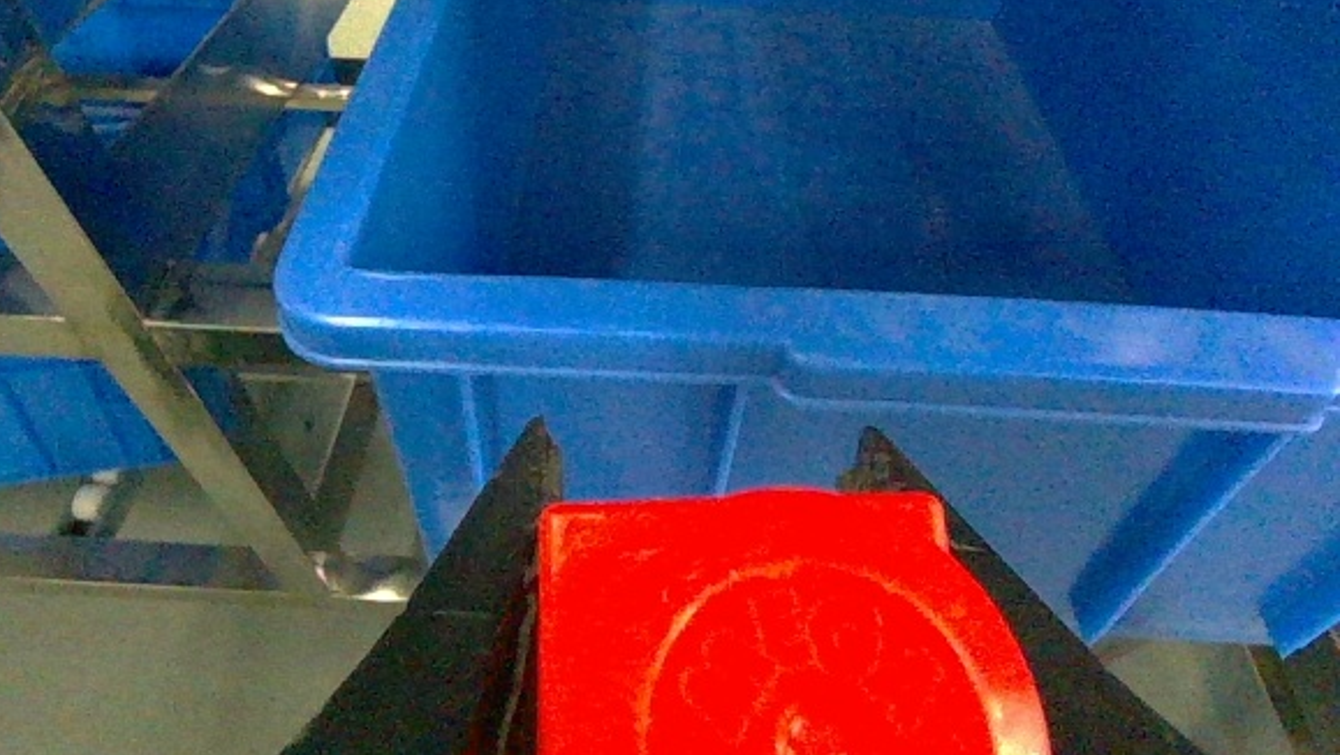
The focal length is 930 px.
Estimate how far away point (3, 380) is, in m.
0.73
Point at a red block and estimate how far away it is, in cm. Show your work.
Pixel: (792, 633)
Edges: (540, 634), (1010, 634)
Size in pixels = 1010 - 540 = 470 px
True size: about 3.3 cm
Depth = focal length * true size / size in pixels = 930 * 3.3 / 470 = 6.5 cm
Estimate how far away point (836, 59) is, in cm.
62.0
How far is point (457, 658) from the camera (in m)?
0.06
